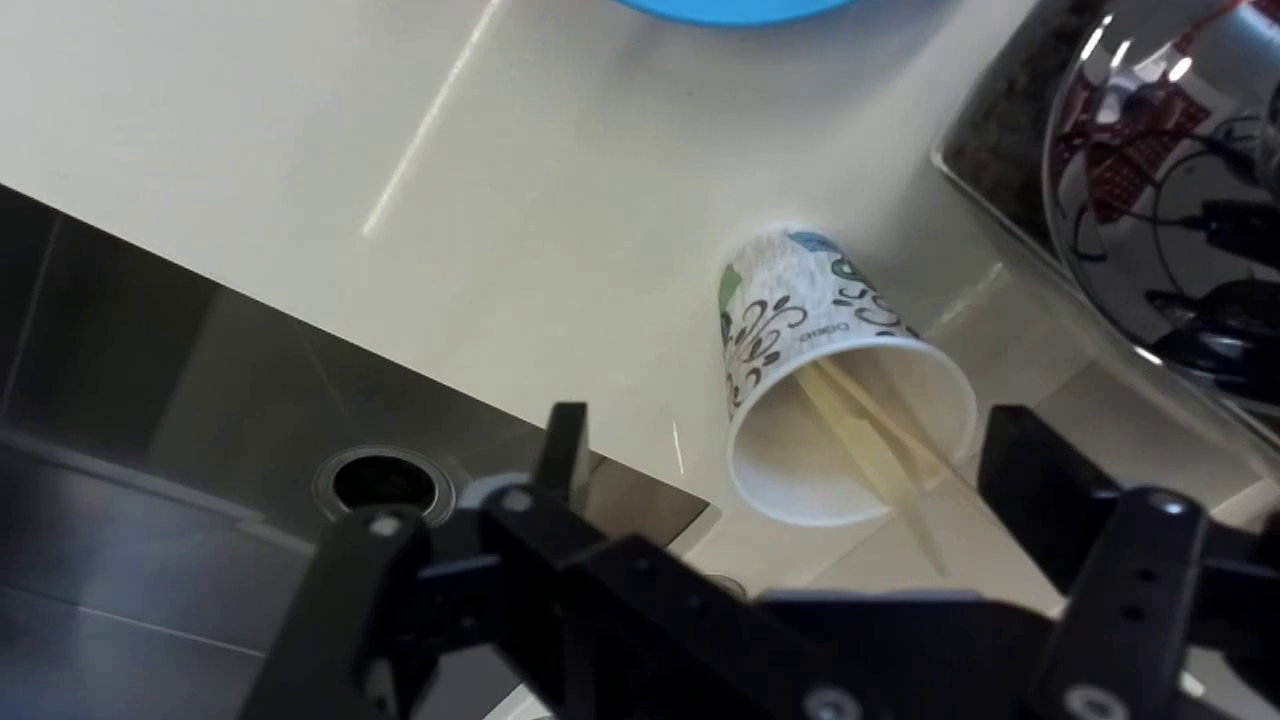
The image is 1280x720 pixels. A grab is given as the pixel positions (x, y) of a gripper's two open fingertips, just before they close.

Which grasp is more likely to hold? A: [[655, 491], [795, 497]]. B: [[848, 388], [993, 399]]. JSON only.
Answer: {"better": "B", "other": "slips"}

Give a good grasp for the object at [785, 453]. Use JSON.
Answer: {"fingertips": [[706, 344], [952, 335]]}

